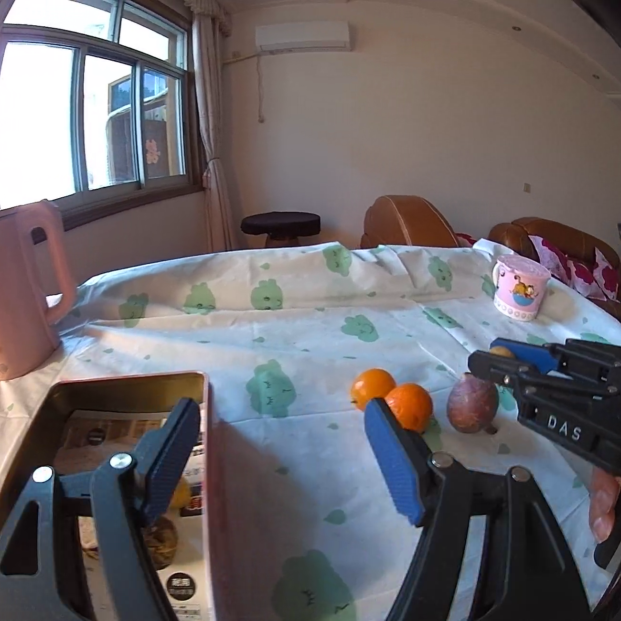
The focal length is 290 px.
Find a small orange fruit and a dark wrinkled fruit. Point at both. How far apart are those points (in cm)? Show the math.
Small orange fruit: pixel (375, 382), depth ≈ 22.3 cm
Dark wrinkled fruit: pixel (474, 400), depth ≈ 17.8 cm
Difference in the image plane ≈ 6.8 cm
Depth difference = 22.3 - 17.8 = 4.5 cm
Distance = √(difference in the image plane² + depth difference²) = √(6.8² + 4.5²) = 8.2 cm
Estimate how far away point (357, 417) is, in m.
0.225
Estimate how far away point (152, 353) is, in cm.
31.1
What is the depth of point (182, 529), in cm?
14.1
